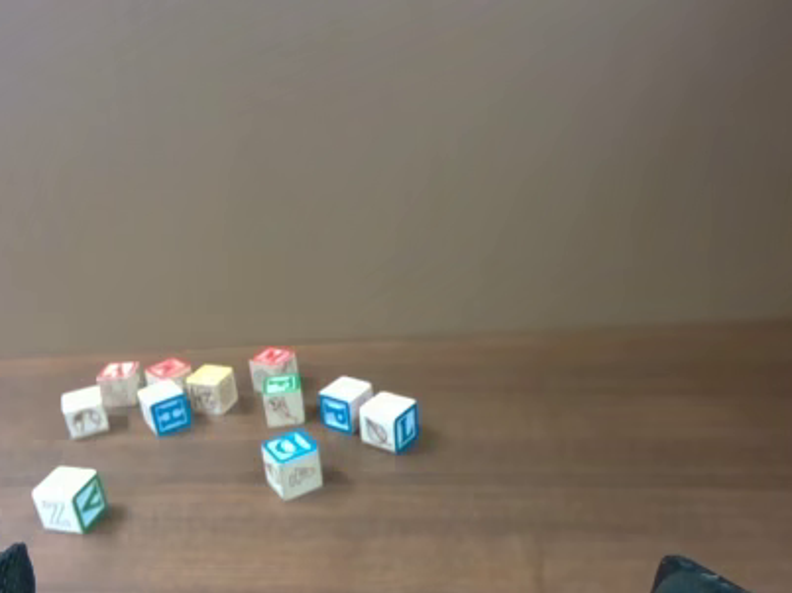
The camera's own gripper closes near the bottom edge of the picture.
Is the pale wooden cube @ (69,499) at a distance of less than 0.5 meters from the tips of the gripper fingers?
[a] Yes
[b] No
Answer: a
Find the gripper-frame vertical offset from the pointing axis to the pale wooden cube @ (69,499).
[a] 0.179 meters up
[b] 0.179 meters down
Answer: b
